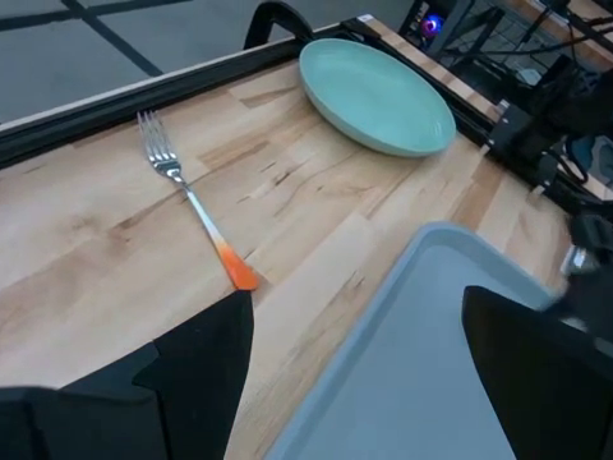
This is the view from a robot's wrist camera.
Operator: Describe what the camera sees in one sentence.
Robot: A gripper's dark fingers are over a wooden table holding a fork with an orange-tipped handle, a mint green plate and a grey tray.
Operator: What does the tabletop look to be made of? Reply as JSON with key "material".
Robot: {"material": "wood"}
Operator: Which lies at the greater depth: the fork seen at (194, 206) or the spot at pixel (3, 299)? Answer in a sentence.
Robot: Between the fork seen at (194, 206) and the spot at pixel (3, 299), the more distant from the lens is the fork seen at (194, 206).
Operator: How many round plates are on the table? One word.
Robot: One
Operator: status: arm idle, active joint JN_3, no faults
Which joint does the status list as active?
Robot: The active joint is JN_3.
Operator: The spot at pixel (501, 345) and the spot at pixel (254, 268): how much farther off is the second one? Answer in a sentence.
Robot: Along the optical axis, the spot at pixel (254, 268) is offset behind the spot at pixel (501, 345) by 287 mm.
